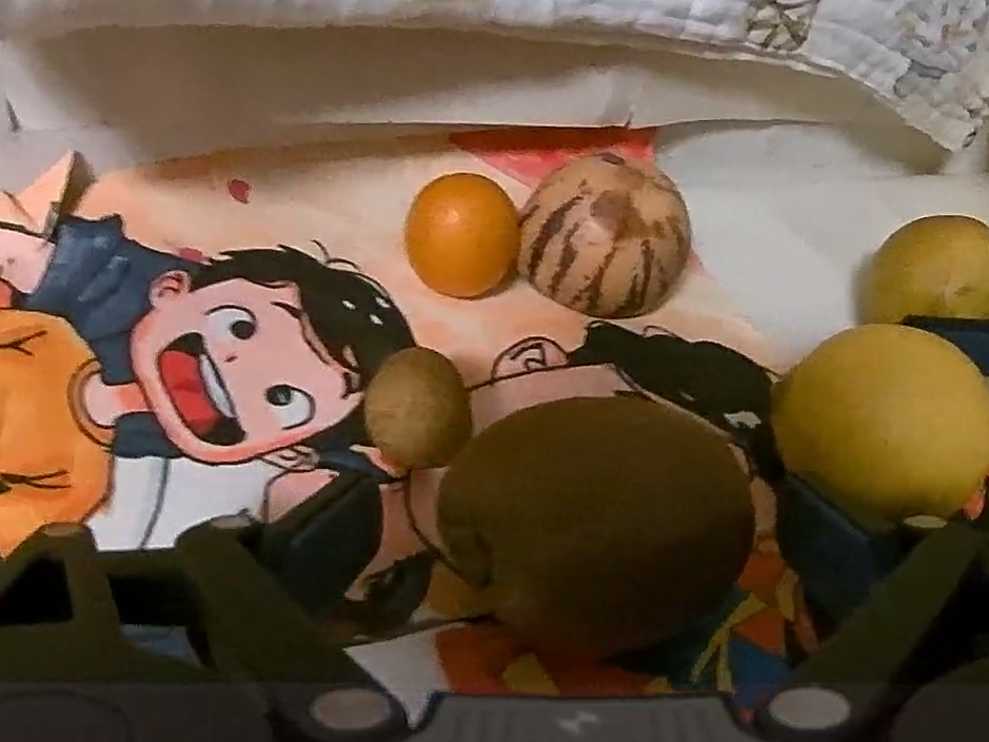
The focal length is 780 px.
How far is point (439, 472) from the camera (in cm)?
18.4
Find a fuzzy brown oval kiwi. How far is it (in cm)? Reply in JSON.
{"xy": [599, 525], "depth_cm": 13.4}
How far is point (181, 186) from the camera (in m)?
0.216
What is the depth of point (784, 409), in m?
0.195
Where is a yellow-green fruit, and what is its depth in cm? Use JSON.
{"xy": [886, 415], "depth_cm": 17.6}
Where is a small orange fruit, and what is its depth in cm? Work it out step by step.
Location: (465, 220)
Endpoints: (461, 173), (461, 297)
Size in the image = 297 - 173 = 124 px
Real size ~ 3.6 cm
Depth = focal length * real size / size in the image = 780 * 3.6 / 124 = 22.6 cm
